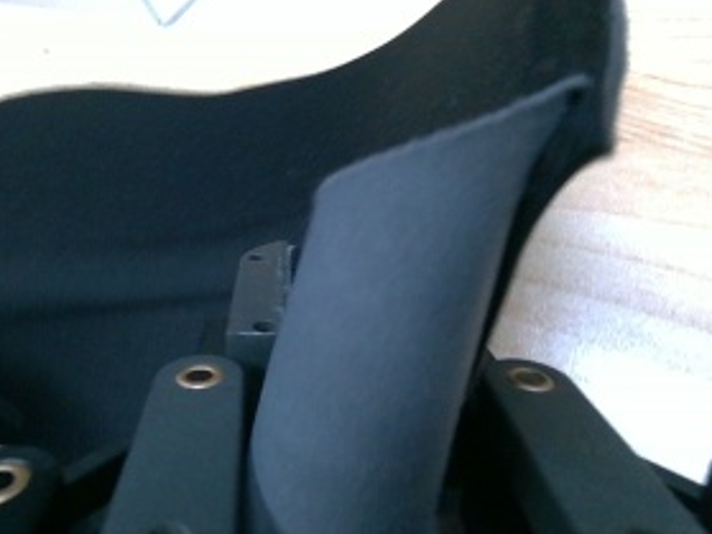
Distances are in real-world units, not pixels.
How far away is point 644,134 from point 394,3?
0.10 m

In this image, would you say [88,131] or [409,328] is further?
[88,131]

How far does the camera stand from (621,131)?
14.5 centimetres

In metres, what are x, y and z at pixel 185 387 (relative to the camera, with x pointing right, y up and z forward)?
(-0.023, -0.016, 0.071)

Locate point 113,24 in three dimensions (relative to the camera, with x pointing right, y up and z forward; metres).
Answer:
(-0.112, 0.113, 0.246)

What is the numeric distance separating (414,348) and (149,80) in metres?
0.20

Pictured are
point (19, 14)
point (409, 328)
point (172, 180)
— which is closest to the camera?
point (409, 328)

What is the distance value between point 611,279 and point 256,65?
0.14 metres

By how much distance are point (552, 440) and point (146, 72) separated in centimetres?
20.9

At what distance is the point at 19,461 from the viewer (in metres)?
0.06

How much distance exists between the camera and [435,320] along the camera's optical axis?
5.6cm

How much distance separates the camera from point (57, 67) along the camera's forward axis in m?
0.24

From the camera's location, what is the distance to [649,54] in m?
0.16

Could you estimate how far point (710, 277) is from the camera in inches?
4.75

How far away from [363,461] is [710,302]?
94 millimetres

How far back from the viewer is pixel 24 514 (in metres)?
0.05

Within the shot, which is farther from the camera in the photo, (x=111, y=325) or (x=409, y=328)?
(x=111, y=325)

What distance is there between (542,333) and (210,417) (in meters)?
0.08

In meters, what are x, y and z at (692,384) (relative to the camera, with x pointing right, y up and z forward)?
(0.062, -0.022, 0.110)

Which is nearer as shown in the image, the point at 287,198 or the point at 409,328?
the point at 409,328

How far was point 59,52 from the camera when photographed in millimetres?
247

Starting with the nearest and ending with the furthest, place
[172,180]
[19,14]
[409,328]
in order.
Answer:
1. [409,328]
2. [172,180]
3. [19,14]

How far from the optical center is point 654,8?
16.5cm
